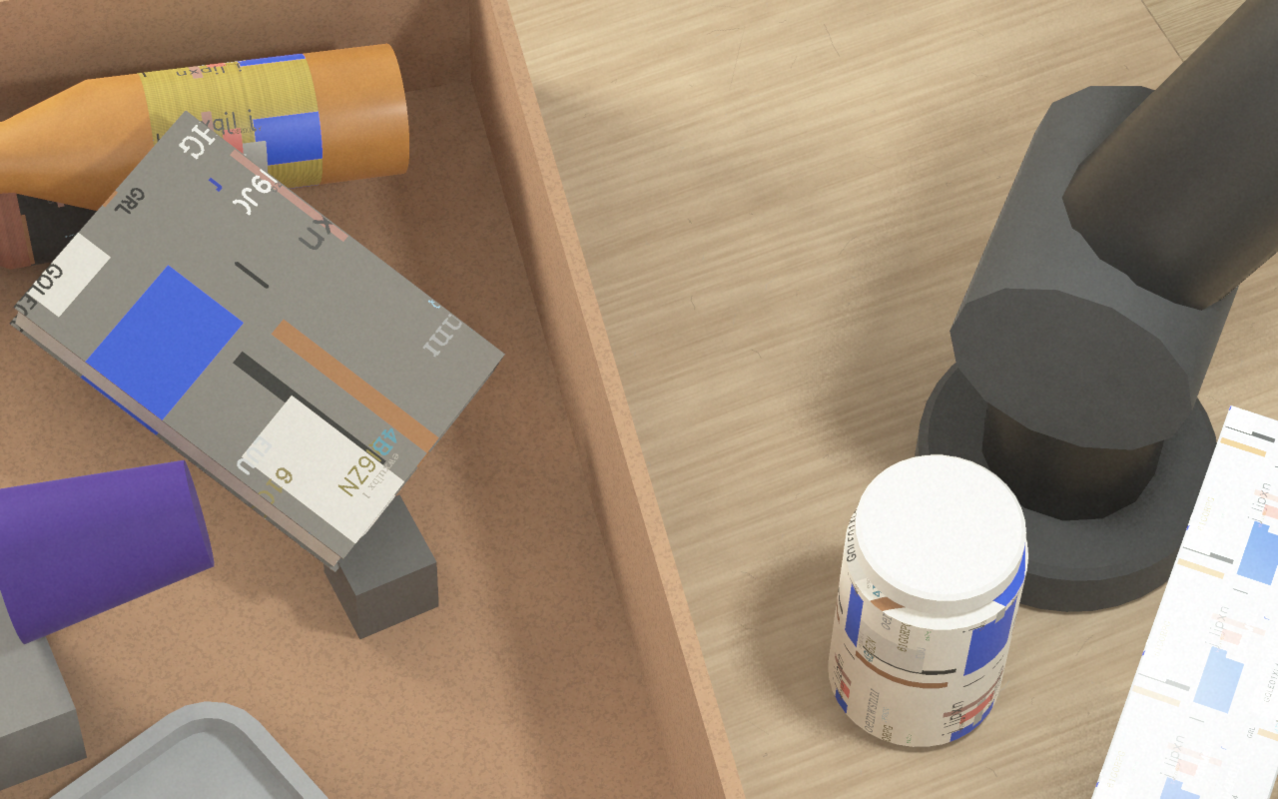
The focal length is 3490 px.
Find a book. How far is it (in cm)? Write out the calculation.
Pixel: (257, 340)
Edge pixels: (95, 215), (421, 464)
Size in the image = √((421 − 95)² + (464 − 215)²) = 410 px
Physical size ≈ 17.7 cm
Distance from the camera = focal length × physical size / size in the image = 3490 × 17.7 / 410 = 150.7 cm
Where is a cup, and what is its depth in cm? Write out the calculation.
Pixel: (97, 543)
Edge pixels: (79, 476), (117, 606)
Size in the image = √((117 − 79)² + (606 − 476)²) = 135 px
Physical size ≈ 5.6 cm
Distance from the camera = focal length × physical size / size in the image = 3490 × 5.6 / 135 = 144.8 cm
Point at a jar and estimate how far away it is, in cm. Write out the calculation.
Pixel: (928, 600)
Edge pixels: (839, 588), (1017, 613)
Size in the image = √((1017 − 839)² + (613 − 588)²) = 180 px
Physical size ≈ 7.4 cm
Distance from the camera = focal length × physical size / size in the image = 3490 × 7.4 / 180 = 143.5 cm
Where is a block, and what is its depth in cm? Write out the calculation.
Pixel: (386, 573)
Edge pixels: (336, 593), (427, 545)
Size in the image = √((427 − 336)² + (593 − 545)²) = 103 px
Physical size ≈ 4.6 cm
Distance from the camera = focal length × physical size / size in the image = 3490 × 4.6 / 103 = 155.9 cm
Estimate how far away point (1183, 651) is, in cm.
119.6
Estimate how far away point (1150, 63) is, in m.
1.714
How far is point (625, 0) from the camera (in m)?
1.729
